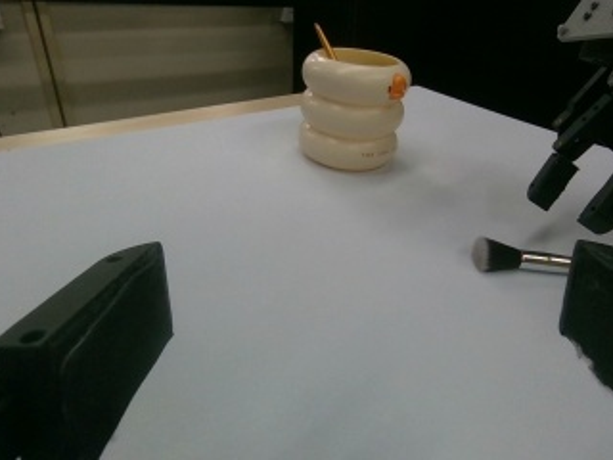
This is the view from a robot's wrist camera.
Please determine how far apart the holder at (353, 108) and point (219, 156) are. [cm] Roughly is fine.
14 cm
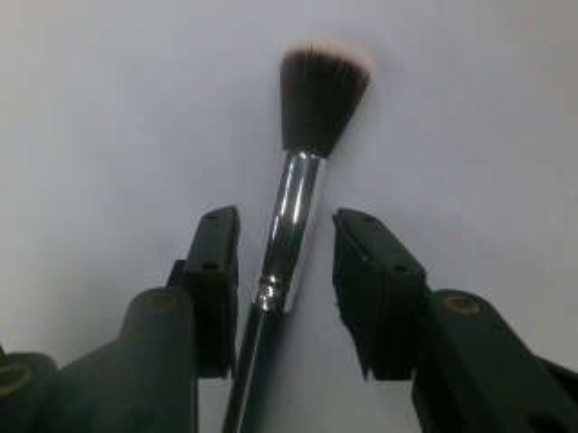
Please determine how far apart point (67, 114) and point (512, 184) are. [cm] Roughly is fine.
15 cm
